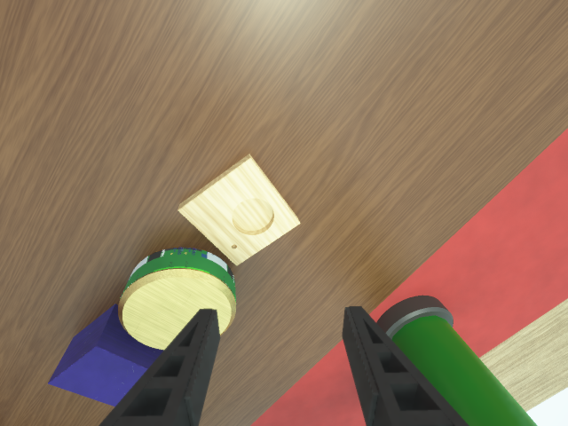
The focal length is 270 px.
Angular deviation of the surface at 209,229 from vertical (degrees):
90°
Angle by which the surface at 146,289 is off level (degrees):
1°
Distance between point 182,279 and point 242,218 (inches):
2.4 in
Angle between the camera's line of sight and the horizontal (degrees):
60°
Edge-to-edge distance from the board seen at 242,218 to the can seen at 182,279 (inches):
0.3 in
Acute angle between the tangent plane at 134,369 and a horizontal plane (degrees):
1°
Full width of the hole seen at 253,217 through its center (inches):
1.3 in
